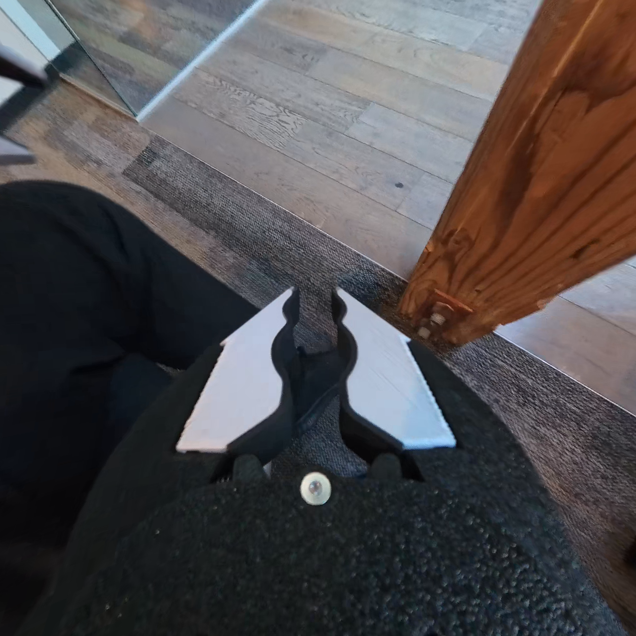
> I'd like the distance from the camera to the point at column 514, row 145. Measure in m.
0.224 m
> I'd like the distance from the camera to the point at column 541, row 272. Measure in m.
0.316 m
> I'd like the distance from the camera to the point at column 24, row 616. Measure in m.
0.157 m
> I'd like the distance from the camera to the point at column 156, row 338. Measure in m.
0.288 m
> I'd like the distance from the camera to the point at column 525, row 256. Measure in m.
0.309 m
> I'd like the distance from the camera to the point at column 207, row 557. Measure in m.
0.043 m
